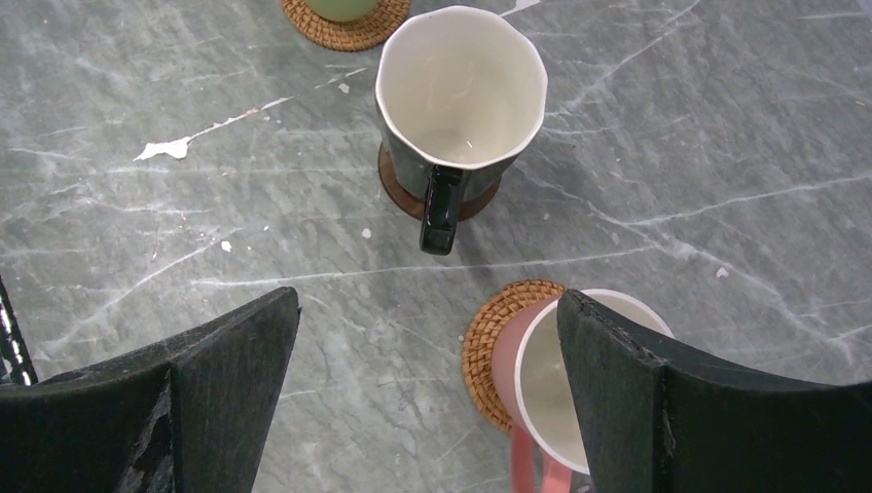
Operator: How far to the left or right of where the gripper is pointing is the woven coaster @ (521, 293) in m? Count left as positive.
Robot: -0.060
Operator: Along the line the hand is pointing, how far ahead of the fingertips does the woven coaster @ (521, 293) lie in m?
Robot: 0.094
